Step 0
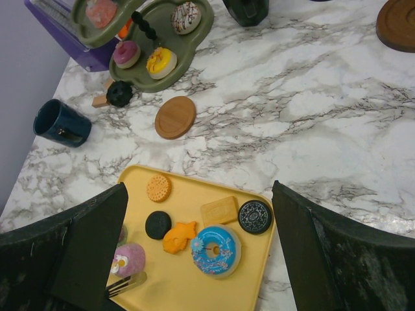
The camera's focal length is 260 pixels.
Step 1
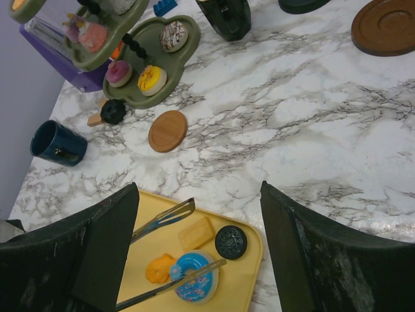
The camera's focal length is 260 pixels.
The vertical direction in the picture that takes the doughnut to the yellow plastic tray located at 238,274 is down.
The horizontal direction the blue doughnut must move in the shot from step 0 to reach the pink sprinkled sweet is left.
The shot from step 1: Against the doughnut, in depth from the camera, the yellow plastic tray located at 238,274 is closer.
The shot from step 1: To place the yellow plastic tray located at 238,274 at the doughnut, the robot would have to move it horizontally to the left in the image.
